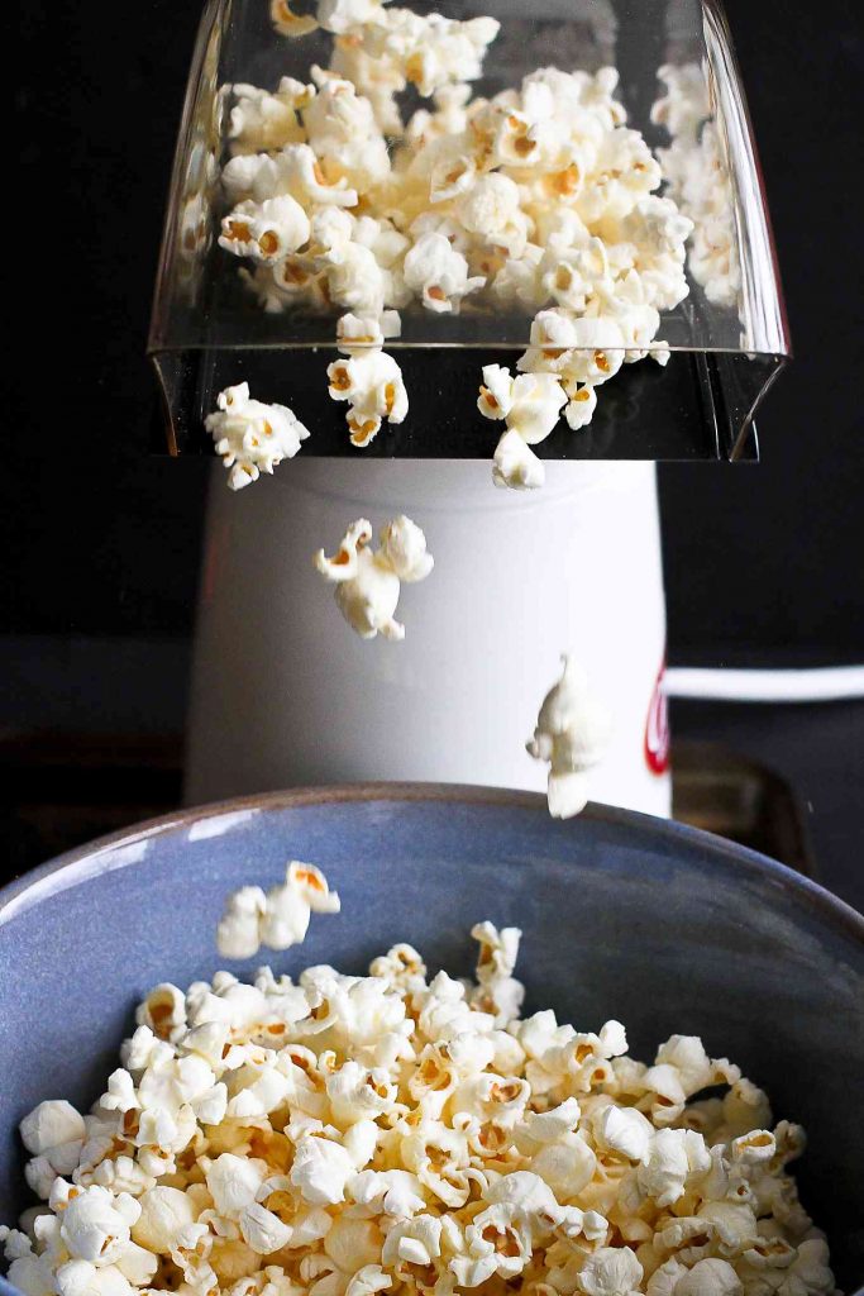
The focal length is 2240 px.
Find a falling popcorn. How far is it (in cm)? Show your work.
Location: (571, 739)
Endpoints: (564, 818), (576, 661)
Span in pixels = sqrt((576 - 564)^2 + (818 - 661)^2) = 157 px
Actual span: about 4.2 cm
Depth = focal length * actual span / span in pixels = 2240 * 4.2 / 157 = 59.9 cm
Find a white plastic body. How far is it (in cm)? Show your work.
Location: (450, 629)
Endpoints: (195, 652), (660, 605)
Span in pixels = sqrt((660 - 195)^2 + (652 - 605)^2) = 467 px
Actual span: about 14.3 cm
Depth = focal length * actual span / span in pixels = 2240 * 14.3 / 467 = 68.6 cm
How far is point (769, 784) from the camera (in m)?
0.856
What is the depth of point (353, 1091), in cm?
59.3
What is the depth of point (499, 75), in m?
0.660
